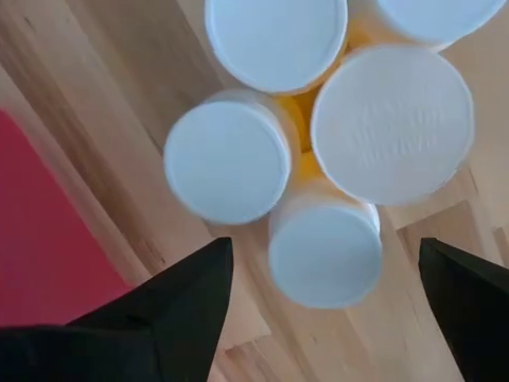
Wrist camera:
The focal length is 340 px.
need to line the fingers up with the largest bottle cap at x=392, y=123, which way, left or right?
right
